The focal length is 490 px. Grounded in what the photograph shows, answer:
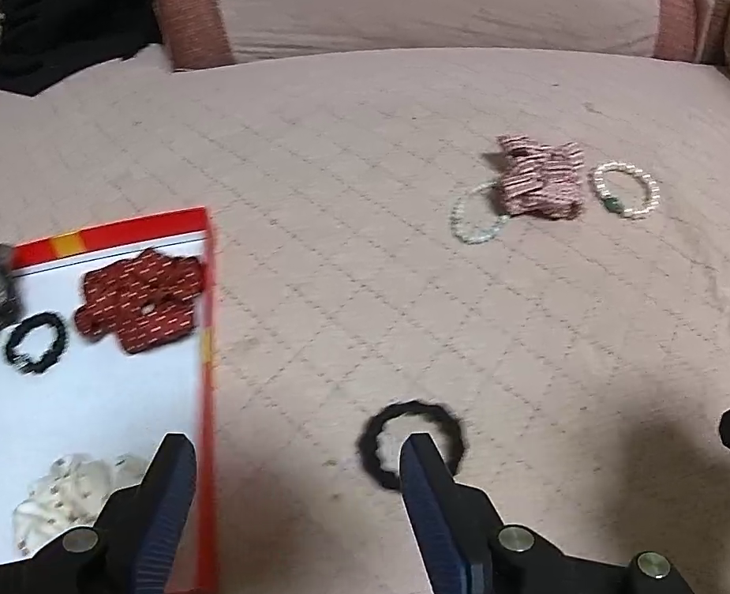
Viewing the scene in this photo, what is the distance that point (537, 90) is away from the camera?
48.9cm

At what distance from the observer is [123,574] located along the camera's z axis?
0.063 m

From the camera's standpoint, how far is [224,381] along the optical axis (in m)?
0.286

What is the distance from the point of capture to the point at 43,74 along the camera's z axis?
54.9cm

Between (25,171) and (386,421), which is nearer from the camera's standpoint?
(386,421)

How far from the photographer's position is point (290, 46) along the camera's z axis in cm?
57.8

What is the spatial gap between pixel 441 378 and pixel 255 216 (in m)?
0.195

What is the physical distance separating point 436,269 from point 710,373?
218mm

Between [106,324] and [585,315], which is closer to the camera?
[106,324]

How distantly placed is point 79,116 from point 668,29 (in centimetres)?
84.1

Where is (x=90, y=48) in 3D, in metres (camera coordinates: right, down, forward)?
(-0.393, -0.379, 0.568)

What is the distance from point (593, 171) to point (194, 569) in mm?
432

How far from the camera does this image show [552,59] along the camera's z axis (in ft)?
1.790

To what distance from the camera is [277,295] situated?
327 mm

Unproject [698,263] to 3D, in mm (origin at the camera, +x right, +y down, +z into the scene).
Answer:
(280, -31, 335)

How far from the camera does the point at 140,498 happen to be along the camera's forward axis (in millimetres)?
83

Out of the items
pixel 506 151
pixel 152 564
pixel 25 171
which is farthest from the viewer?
pixel 25 171

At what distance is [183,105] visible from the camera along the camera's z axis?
1.641ft

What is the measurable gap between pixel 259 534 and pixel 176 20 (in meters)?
0.629

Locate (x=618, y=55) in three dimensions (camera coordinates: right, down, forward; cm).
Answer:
(37.6, -34.6, 57.1)

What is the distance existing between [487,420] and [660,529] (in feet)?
0.422

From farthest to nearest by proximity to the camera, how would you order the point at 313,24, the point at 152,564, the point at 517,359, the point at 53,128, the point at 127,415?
the point at 313,24, the point at 53,128, the point at 517,359, the point at 127,415, the point at 152,564
